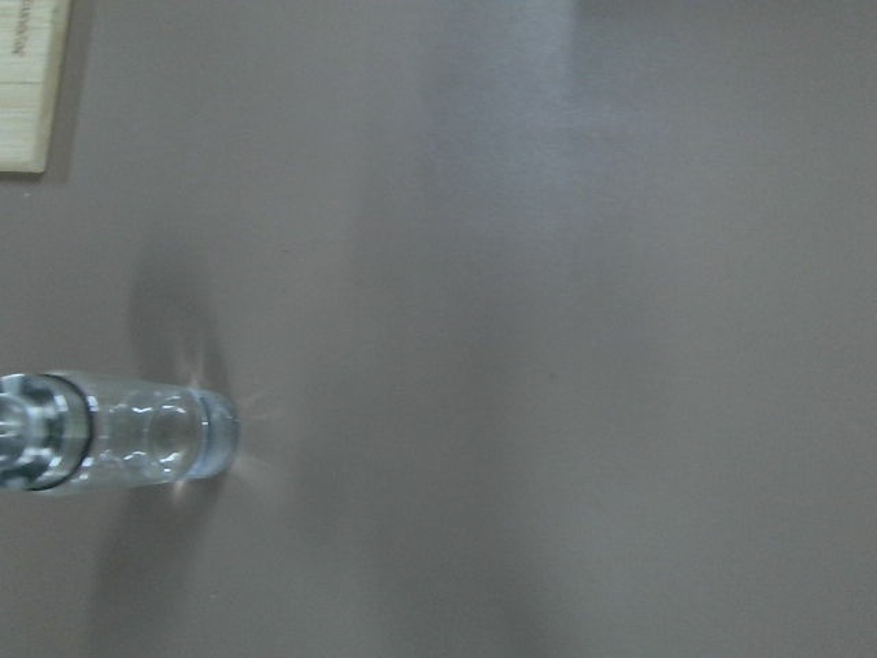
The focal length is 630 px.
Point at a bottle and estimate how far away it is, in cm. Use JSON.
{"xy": [77, 431], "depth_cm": 28.7}
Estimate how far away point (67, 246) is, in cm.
46.8
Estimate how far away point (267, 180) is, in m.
0.456
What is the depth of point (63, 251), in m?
0.467
